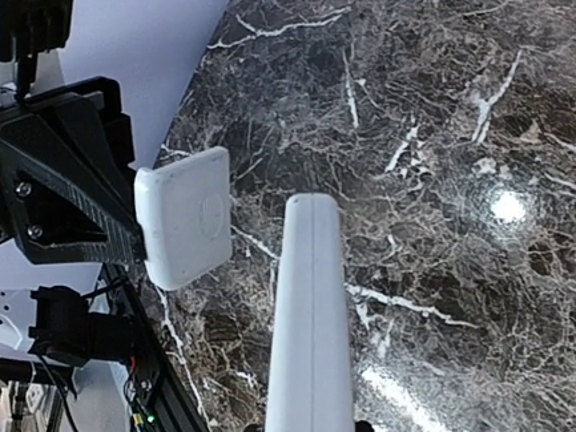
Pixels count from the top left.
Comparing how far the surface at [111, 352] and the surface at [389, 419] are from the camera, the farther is the surface at [111, 352].
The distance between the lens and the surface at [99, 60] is 600 millimetres.
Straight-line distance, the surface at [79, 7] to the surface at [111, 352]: 471 millimetres.
